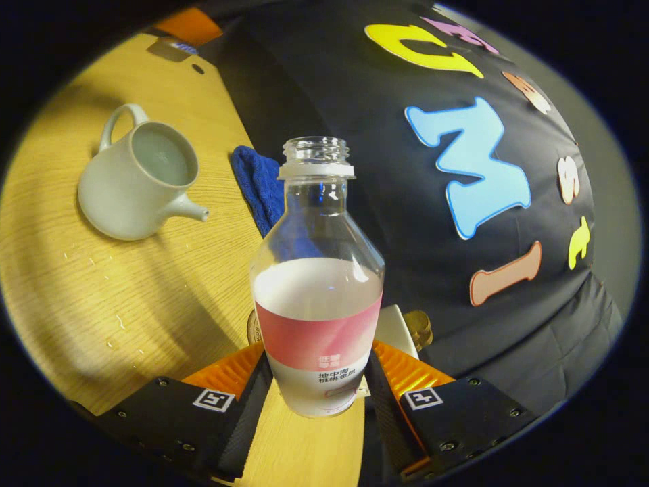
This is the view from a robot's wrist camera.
In the comparison between the point at <393, 130> and the point at <147, 337>, the closer to the camera is the point at <147, 337>.
The point at <341, 338> is at a depth of 75 millimetres.
Of the two, the point at <366, 210> and the point at <328, 270>, the farther is the point at <366, 210>.
The point at <332, 394> sits 89 millimetres from the camera.
The distance between the lens and the point at <368, 343> is 90 millimetres.
Measured point to point, the point at <341, 338> and the point at <328, 270> are 31 millimetres apart.
